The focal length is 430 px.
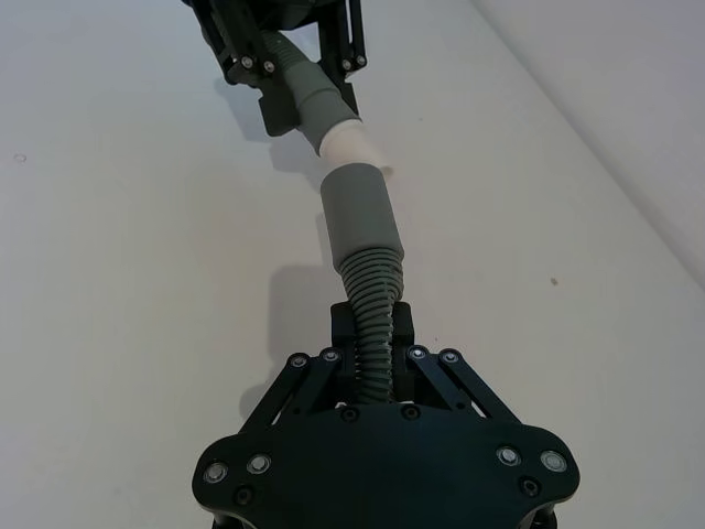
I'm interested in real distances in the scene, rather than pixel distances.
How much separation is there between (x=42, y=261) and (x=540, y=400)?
29.6 centimetres

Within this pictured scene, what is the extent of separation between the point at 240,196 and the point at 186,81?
115mm

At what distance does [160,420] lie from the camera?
0.685 feet

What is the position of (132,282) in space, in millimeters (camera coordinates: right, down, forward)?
(-123, 10, 240)

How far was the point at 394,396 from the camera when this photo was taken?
15.0 cm

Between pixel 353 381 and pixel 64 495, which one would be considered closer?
pixel 353 381

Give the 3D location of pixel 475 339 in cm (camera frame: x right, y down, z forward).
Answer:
(7.6, 4.8, 27.2)

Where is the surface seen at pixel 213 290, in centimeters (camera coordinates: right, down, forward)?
(-8.1, 1.5, 24.9)

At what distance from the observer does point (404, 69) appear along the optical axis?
427 millimetres

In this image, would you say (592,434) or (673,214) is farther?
(673,214)

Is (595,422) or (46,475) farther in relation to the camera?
(595,422)

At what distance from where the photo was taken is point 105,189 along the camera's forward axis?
0.264 metres

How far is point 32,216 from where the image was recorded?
0.244 meters

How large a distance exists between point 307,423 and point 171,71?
0.309 metres

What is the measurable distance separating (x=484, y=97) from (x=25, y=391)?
440 millimetres

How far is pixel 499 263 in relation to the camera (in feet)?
1.029

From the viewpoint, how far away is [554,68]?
0.521m

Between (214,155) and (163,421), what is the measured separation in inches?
6.86

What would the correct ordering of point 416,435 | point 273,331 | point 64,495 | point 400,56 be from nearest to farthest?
point 416,435 → point 64,495 → point 273,331 → point 400,56

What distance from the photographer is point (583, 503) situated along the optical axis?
9.20 inches

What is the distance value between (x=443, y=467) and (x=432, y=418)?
0.016 meters

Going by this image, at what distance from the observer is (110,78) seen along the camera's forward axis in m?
0.308

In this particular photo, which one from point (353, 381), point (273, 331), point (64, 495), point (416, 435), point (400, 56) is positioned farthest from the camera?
point (400, 56)
